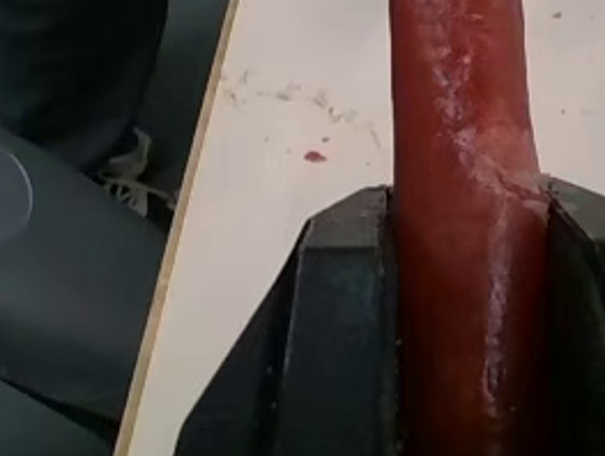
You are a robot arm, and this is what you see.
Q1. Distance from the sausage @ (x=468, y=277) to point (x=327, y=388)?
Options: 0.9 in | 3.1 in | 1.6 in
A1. 0.9 in

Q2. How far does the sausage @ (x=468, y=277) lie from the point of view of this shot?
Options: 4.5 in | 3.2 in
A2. 3.2 in

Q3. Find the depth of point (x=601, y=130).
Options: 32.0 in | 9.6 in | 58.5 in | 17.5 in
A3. 9.6 in

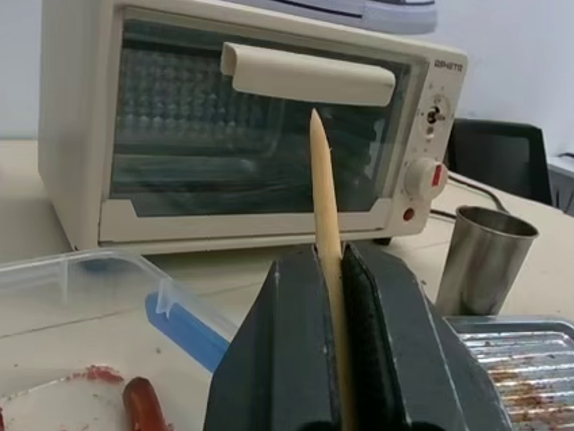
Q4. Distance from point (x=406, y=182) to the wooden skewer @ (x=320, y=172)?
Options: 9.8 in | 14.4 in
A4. 14.4 in

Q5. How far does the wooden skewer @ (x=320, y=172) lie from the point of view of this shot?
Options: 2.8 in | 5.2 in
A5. 5.2 in

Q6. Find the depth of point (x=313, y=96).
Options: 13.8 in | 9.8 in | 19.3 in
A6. 13.8 in

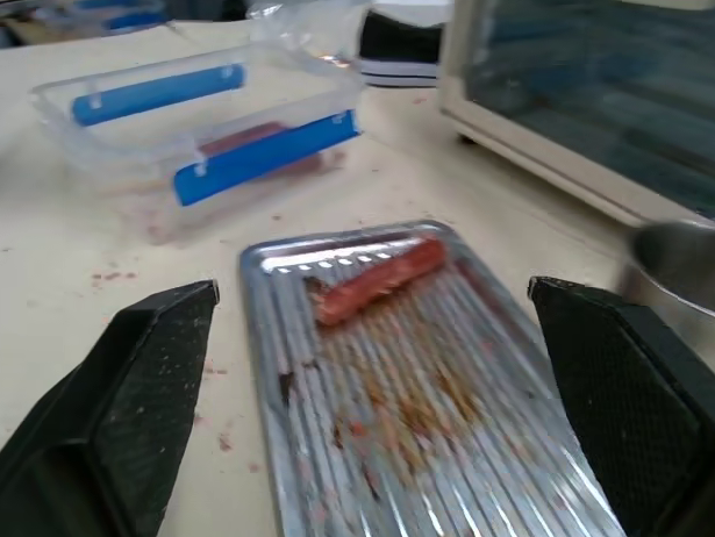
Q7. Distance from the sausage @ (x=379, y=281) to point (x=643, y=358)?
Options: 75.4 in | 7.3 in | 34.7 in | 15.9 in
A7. 7.3 in

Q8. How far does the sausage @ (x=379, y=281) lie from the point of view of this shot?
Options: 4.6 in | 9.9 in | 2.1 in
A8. 9.9 in

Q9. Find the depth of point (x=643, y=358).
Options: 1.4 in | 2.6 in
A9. 2.6 in

